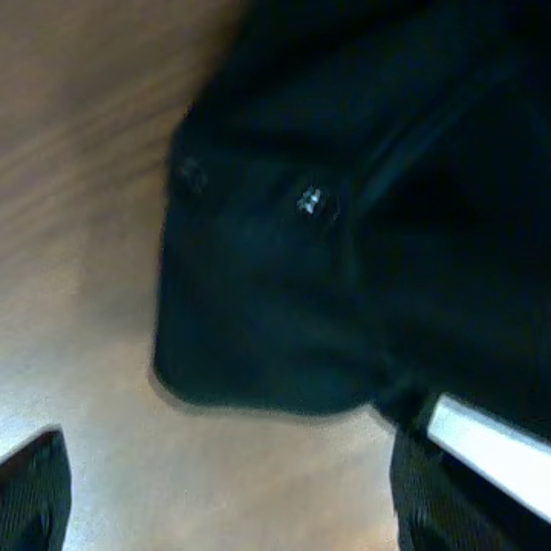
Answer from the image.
sideways move needed to align with the black fabric at (466, 112)? Answer in a sentence. For the fingers to line up with the black fabric at (466, 112), the hand should shift 8.8 cm right.
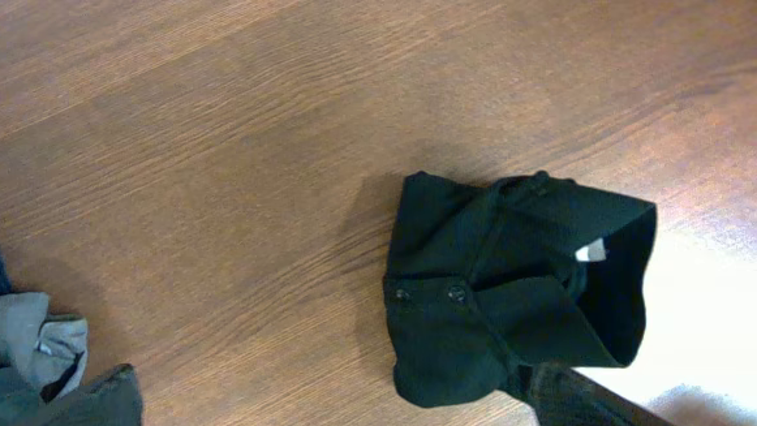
sideways move needed to align with the black fabric at (500, 308)? Answer in a sentence. For the fingers to line up with the black fabric at (500, 308), the hand should shift 12.1 cm right.
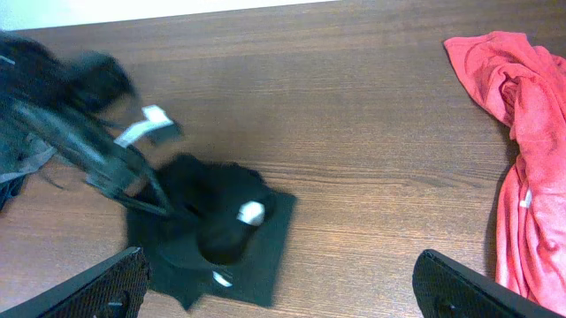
sideways move needed to align with the black fabric at (201, 244)? Answer in a sentence. For the fingers to line up with the black fabric at (201, 244), the hand should shift 10.8 cm left.
